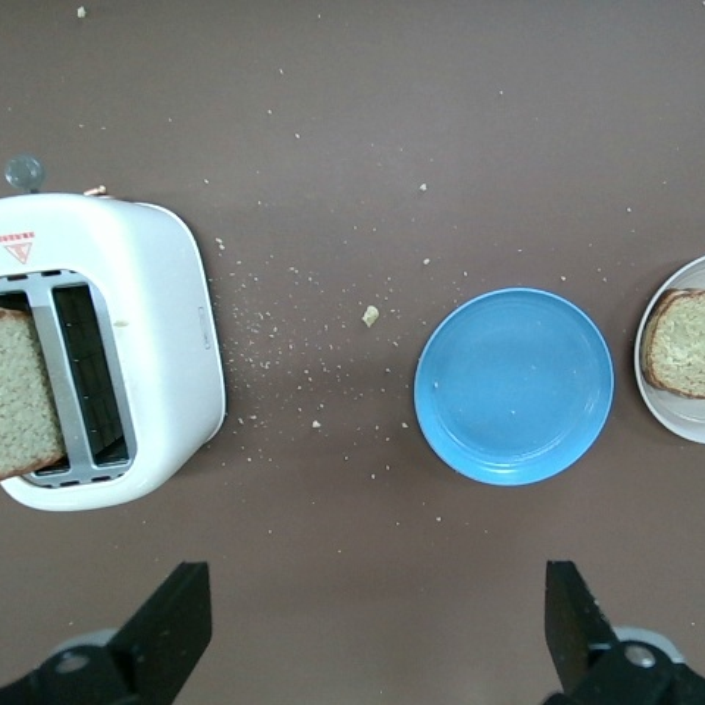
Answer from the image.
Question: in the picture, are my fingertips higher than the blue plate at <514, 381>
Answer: No.

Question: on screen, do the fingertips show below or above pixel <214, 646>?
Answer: In the photo, the fingertips are above pixel <214, 646>.

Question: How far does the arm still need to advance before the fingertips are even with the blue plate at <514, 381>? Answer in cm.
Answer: Roughly 41.1 cm ahead of the tips.

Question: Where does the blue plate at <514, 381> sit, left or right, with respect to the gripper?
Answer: Right, judging by the image.

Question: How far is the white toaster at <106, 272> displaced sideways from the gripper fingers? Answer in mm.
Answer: Looks like 196 mm to the left.

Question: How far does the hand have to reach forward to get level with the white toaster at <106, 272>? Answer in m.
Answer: Close to 0.222 m.

